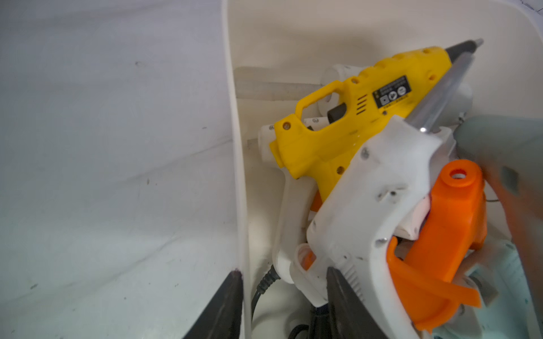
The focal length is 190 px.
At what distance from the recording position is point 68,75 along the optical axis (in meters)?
0.12

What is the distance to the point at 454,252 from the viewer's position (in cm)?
9.6

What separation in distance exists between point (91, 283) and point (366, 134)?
0.612 ft

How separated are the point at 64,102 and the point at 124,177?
2.11 inches

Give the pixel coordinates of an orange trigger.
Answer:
[433, 283]

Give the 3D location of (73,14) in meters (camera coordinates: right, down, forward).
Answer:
(-0.131, -0.092, 0.120)

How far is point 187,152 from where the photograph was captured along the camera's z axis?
13.7cm

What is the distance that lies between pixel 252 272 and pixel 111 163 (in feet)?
0.38

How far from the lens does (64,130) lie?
0.384 feet

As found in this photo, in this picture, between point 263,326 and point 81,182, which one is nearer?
point 81,182

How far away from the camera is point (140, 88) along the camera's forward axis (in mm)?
130

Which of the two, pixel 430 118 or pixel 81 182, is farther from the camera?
pixel 81 182

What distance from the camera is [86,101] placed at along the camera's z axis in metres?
0.12

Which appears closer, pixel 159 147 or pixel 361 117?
pixel 361 117

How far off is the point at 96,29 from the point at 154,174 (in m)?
0.10

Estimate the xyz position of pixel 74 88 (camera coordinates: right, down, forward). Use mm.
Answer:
(-129, -48, 119)

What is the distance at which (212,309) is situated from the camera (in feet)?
0.23

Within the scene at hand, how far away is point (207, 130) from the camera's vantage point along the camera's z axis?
0.14m
